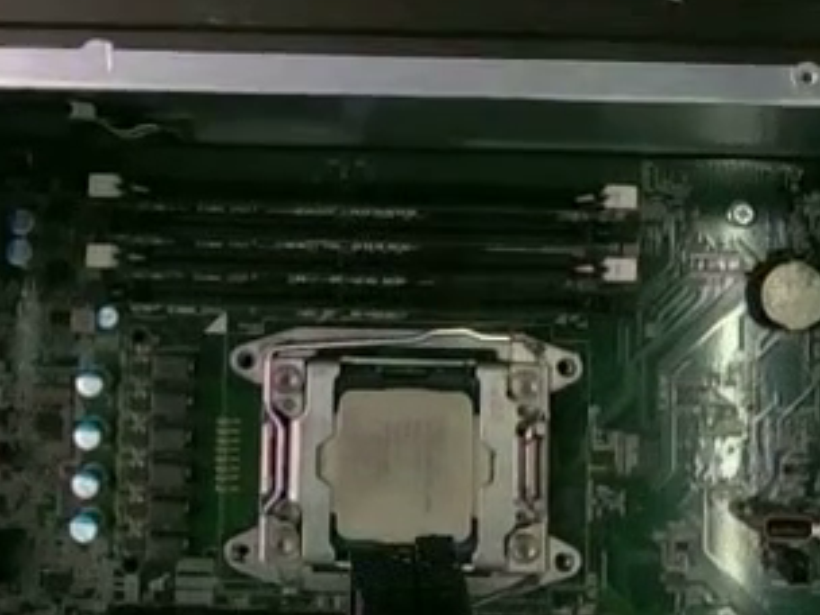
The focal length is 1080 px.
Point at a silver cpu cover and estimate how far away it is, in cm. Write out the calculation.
Pixel: (400, 435)
Opposite edges: (262, 461), (546, 461)
Apparent span = 546 - 262 = 284 px
Physical span: about 8.2 cm
Distance = focal length * physical span / apparent span = 1080 * 8.2 / 284 = 31.2 cm
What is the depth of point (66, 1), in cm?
17.4
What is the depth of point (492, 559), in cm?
30.4
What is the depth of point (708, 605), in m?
0.309
